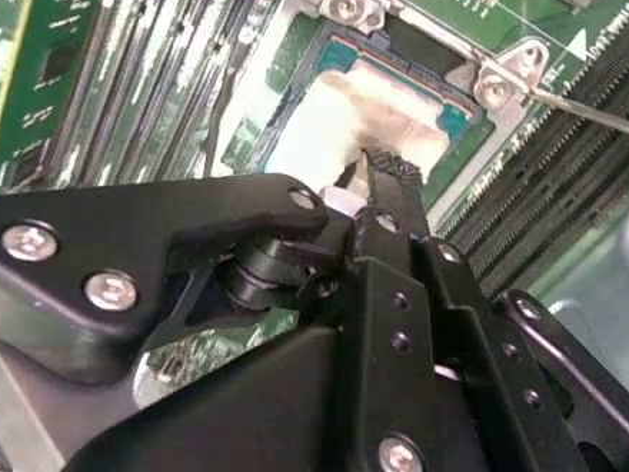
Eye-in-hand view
whats closer to the camera the spot at (279, 379) or the spot at (519, 316)
Answer:
The spot at (279, 379) is closer to the camera.
Depth to the spot at (53, 359), please.
Answer:
The depth is 0.067 metres.
Need depth of the spot at (592, 435) from the camera.
Answer:
The depth is 0.099 metres.
